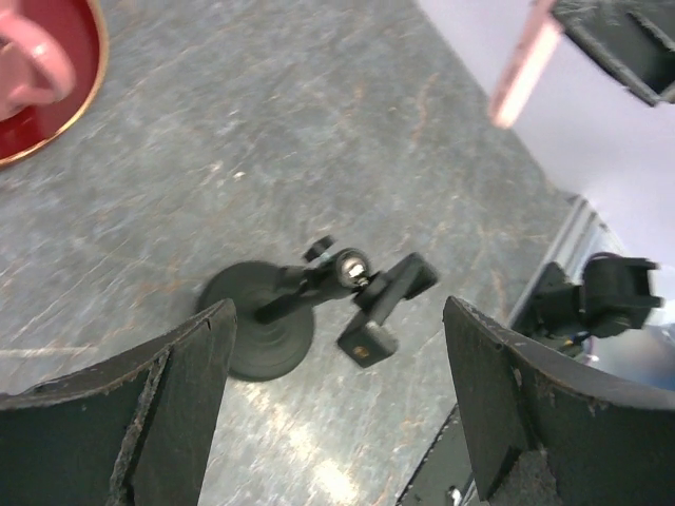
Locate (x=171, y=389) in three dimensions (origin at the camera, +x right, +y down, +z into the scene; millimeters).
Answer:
(-40, 31, 95)

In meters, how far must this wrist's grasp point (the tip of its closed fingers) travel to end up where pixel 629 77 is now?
0.221

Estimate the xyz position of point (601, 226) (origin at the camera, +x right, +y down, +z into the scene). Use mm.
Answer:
(490, -54, 778)

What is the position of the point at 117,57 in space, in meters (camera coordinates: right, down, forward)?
(-0.224, -0.196, 0.406)

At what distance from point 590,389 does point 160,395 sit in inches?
3.31

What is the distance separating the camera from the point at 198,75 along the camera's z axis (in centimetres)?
44.6

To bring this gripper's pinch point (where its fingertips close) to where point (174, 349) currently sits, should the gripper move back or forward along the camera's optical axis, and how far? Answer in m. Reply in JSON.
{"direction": "back", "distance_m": 0.051}

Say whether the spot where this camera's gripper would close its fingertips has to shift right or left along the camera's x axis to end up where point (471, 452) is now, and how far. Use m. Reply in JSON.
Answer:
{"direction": "right", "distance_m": 0.038}

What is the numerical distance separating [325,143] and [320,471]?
357mm

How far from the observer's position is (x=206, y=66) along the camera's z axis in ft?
1.490

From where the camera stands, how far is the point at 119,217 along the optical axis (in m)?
0.360

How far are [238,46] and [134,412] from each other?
49.8cm

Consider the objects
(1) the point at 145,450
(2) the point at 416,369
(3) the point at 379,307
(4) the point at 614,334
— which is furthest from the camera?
(4) the point at 614,334

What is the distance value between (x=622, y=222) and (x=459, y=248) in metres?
0.411

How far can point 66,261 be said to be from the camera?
32.9 centimetres

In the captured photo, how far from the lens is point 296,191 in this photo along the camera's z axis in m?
0.461

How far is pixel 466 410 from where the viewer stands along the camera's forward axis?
120 millimetres

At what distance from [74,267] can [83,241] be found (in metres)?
0.023

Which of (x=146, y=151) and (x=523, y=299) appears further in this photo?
(x=523, y=299)

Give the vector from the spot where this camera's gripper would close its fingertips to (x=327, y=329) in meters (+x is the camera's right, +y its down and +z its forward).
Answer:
(-0.015, 0.058, 0.276)

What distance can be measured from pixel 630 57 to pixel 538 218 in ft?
1.570

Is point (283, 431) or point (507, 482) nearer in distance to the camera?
point (507, 482)

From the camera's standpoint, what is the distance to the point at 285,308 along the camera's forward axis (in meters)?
0.327

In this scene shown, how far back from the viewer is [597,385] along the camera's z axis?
0.071 m

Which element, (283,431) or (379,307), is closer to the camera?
(379,307)

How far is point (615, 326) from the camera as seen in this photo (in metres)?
0.481

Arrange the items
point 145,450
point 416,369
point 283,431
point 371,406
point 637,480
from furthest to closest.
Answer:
point 416,369
point 371,406
point 283,431
point 145,450
point 637,480
